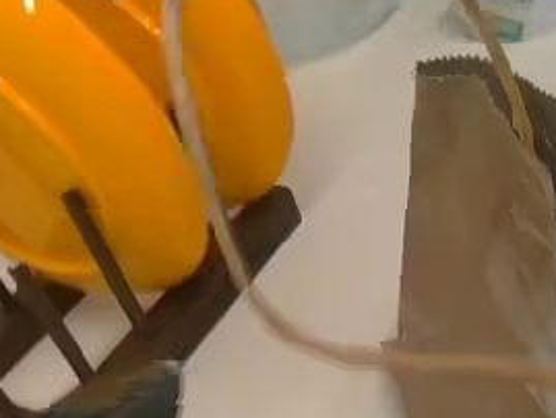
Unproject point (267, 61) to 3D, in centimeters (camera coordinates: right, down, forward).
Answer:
(-0.4, -6.3, 36.5)

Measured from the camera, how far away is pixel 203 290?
0.391m

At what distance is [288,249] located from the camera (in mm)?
431

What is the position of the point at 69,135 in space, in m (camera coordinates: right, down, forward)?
(-0.077, -0.026, 0.316)

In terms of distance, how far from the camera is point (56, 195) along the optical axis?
34.9 cm

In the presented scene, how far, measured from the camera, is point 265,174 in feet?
1.364

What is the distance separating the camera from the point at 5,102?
0.315 m

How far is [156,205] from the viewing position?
0.337 meters

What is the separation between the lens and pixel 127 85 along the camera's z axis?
0.308m

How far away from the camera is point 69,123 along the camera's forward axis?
0.312 metres

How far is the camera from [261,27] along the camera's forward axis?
1.171 ft
